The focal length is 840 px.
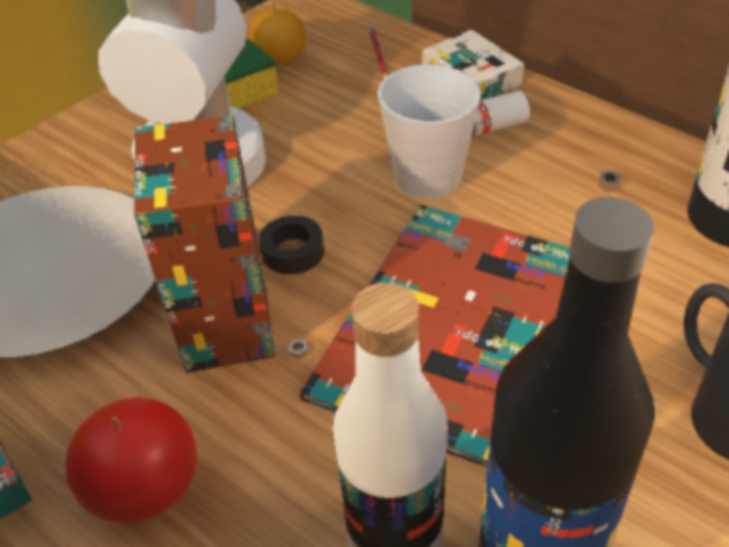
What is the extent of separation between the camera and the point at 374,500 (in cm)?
44.5

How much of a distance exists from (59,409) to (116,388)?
0.040 m

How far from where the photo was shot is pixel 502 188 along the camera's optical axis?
2.556 ft

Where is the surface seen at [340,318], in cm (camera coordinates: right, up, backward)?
(-1.8, -3.6, -67.9)

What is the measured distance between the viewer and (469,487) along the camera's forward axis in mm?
568

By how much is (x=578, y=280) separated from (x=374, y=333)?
0.095 m

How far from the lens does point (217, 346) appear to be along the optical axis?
633 mm

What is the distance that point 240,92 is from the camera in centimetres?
86.8

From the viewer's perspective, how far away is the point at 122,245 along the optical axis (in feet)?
2.422

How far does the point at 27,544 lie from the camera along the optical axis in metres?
0.563

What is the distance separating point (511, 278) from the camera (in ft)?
2.251

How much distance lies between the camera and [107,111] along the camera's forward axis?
34.96 inches

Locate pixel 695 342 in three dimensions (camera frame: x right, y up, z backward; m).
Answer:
(0.245, -0.052, -0.596)

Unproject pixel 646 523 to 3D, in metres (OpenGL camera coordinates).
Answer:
(0.187, -0.166, -0.541)
